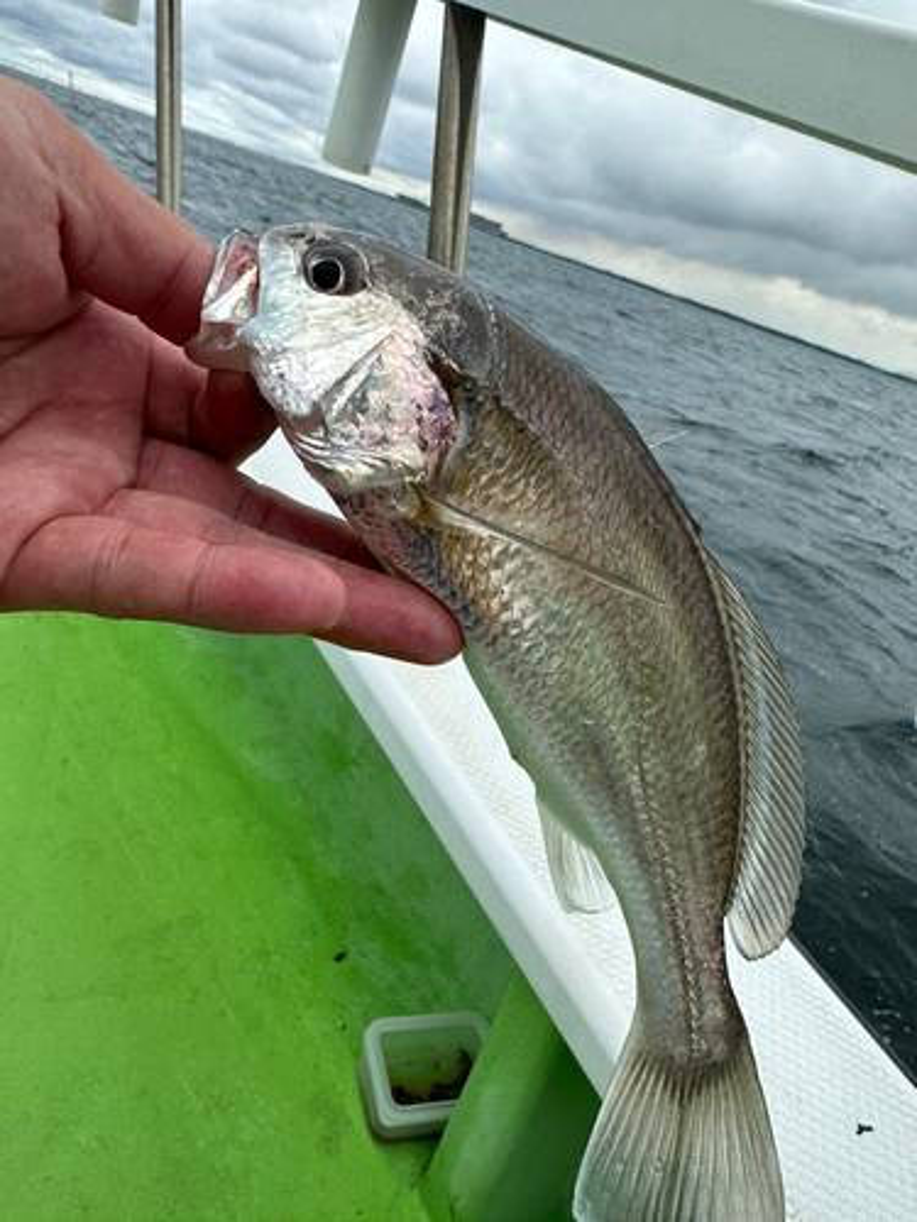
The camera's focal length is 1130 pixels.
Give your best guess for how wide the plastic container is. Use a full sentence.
To grasp the plastic container, the gripper must open about 0.095 metres.
